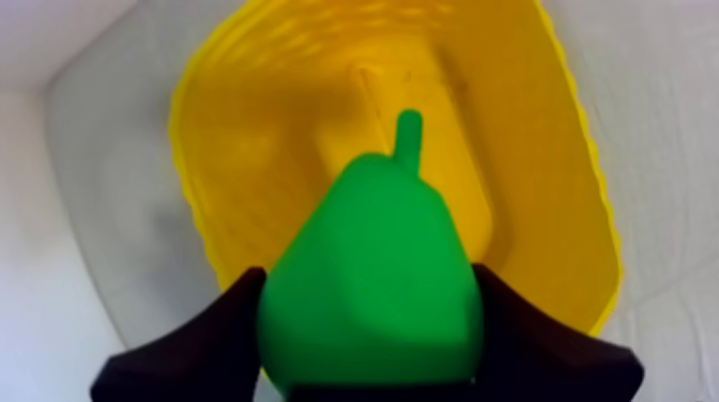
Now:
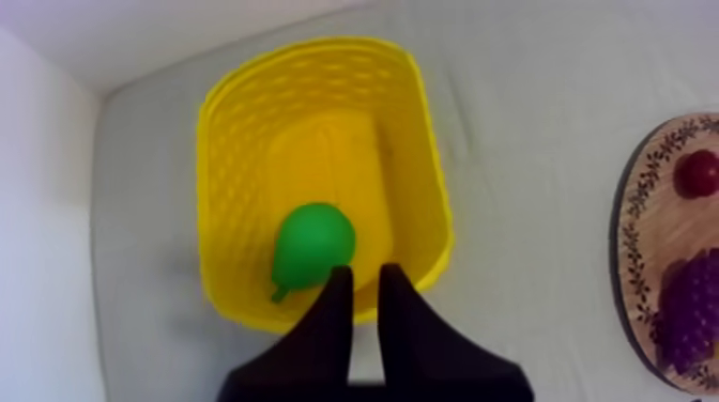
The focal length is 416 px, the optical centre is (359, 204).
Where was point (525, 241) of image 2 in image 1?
[644, 180]
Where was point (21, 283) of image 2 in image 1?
[40, 374]
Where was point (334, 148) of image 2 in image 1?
[381, 94]
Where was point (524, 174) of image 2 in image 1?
[636, 93]
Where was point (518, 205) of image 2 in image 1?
[633, 136]
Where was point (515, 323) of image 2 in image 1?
[635, 280]
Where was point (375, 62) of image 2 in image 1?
out of view
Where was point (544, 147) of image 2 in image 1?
[653, 52]
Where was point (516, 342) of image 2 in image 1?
[636, 300]
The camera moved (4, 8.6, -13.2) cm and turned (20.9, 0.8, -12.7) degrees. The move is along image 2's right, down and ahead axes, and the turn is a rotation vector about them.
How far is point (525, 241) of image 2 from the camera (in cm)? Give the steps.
In image 1: (644, 180)
Lens distortion: too large to triangulate
Depth by eye: about 37.2 cm
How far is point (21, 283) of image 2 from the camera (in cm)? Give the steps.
In image 1: (40, 374)
Lens distortion: too large to triangulate
Depth by eye: about 33.7 cm
